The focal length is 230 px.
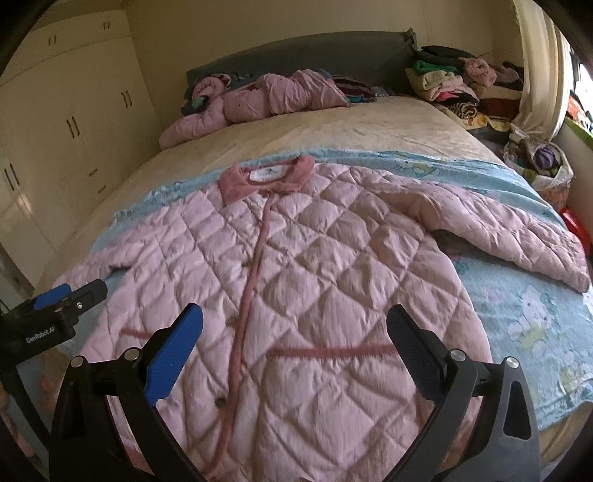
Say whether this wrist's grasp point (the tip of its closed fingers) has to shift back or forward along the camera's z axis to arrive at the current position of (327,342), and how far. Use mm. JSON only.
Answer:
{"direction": "forward", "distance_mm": 79}

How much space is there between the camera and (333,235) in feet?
1.103

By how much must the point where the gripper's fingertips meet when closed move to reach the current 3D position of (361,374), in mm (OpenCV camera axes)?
(60, 83, 47)

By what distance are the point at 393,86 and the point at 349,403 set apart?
2.051m

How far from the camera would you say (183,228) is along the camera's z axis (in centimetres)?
44.1

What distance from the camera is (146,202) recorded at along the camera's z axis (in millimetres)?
636

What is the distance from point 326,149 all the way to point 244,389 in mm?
591

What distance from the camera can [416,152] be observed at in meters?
0.573

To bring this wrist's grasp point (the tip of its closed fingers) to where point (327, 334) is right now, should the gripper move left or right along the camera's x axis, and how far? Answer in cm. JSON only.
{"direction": "right", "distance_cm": 3.2}

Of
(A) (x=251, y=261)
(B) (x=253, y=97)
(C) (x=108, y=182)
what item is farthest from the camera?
(C) (x=108, y=182)

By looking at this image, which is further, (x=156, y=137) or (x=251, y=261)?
(x=156, y=137)

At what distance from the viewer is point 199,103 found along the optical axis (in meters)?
1.305

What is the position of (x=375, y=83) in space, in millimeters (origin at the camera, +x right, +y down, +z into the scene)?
(665, -1303, 1436)

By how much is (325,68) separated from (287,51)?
1.241 ft

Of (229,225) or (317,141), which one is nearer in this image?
(229,225)

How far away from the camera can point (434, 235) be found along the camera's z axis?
307mm

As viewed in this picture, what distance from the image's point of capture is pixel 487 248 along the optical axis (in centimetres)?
24.7

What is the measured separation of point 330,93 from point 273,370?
1.324m

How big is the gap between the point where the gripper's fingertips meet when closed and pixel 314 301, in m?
0.126

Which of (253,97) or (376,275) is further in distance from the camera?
(253,97)

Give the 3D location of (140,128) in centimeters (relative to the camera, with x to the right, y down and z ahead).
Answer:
(-179.3, -134.0, 194.8)

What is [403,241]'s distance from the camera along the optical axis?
11.35 inches

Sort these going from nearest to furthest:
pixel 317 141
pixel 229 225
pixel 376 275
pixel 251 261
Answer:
pixel 376 275 < pixel 251 261 < pixel 229 225 < pixel 317 141

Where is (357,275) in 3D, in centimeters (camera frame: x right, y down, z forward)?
(7.5, 3.9, 26.4)

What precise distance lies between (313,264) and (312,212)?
0.128m

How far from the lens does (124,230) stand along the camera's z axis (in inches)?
22.45

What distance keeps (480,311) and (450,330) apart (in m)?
0.081
